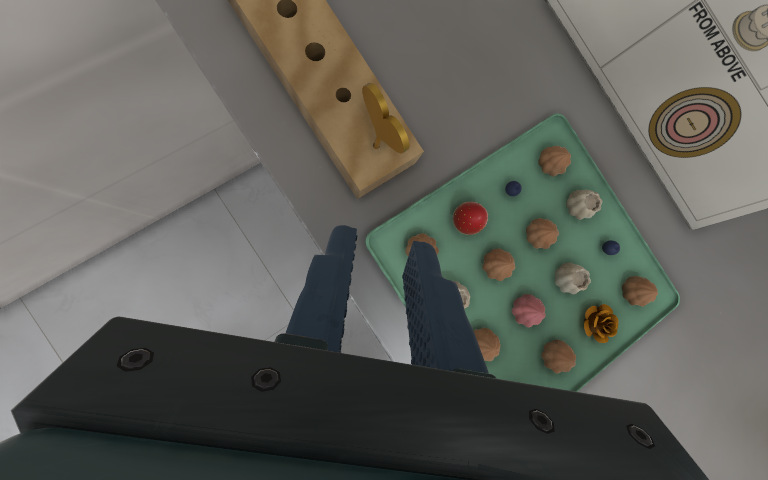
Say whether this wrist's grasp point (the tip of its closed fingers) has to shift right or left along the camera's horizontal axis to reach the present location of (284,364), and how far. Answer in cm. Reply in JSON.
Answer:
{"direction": "left", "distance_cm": 1.6}

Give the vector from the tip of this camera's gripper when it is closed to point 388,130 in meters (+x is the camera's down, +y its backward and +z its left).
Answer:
(-0.085, -0.085, -0.005)

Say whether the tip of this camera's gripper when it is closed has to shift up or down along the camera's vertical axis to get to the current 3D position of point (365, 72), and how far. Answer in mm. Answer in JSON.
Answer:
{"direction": "up", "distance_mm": 158}

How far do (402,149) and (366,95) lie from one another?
47 mm

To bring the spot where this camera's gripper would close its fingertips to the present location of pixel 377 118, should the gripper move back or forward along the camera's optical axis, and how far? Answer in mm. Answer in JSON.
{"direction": "forward", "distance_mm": 91}

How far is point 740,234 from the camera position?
38.8 centimetres

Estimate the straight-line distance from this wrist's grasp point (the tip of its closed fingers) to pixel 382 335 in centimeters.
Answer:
18.5

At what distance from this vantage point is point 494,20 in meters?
0.364

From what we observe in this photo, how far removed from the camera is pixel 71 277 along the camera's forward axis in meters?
0.950

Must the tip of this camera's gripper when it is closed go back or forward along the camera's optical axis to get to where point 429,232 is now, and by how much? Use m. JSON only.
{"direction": "forward", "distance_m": 0.175}

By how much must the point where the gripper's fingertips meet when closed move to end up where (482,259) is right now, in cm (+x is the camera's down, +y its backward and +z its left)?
(1.4, -18.1, -10.1)

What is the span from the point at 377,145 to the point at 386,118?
56 millimetres

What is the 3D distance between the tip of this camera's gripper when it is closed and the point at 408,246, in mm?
162

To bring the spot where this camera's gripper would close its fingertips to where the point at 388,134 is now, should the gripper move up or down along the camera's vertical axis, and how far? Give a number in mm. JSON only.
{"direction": "up", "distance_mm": 84}

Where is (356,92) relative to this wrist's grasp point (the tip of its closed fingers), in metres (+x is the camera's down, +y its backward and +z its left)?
(-0.139, -0.144, 0.023)

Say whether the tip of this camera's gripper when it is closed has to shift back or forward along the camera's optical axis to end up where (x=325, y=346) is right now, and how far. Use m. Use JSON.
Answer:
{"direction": "back", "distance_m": 0.075}

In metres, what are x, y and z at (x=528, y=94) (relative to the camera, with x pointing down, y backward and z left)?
(-0.160, -0.362, -0.159)

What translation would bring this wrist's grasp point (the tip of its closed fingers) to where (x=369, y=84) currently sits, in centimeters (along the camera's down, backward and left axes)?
(-11.3, -7.5, 0.8)

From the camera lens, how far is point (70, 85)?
0.460m

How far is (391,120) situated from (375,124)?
32 mm
